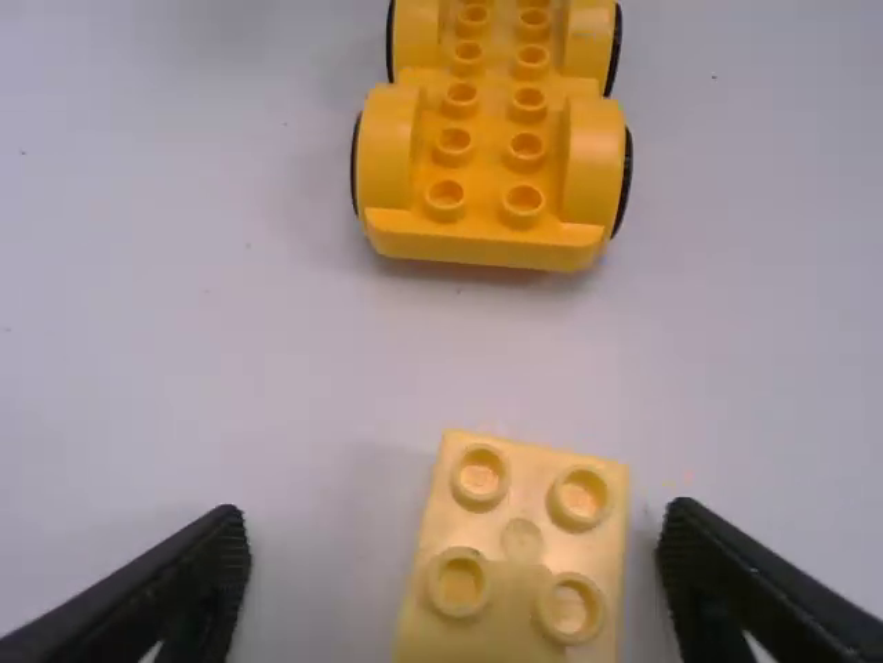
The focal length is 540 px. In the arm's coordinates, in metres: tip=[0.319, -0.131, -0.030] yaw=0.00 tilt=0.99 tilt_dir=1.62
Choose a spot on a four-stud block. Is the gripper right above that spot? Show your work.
Four-stud block: at (476, 590)
Spot straight below the gripper: (456, 532)
Offset right in the image: about 0.004 m
Offset up in the image: about -0.011 m
Image right, in the arm's axes = (cos(yaw), sin(yaw)) = (cos(0.00), sin(0.00)) = (1.000, 0.000)
Image up, in the arm's axes = (-sin(yaw), cos(yaw)) = (0.000, 1.000)
Move = offset right * image right + offset up * image up = 0.004 * (1.000, 0.000) + (-0.011) * (0.000, 1.000) = (0.004, -0.011) m
Target = tip + move = (0.319, -0.131) + (0.004, -0.011) = (0.323, -0.142) m
Length of the move = sqrt(0.004^2 + (-0.011)^2) = 0.012 m
Lined up (within 0.02 m)? 0.012 < 0.02, so yes
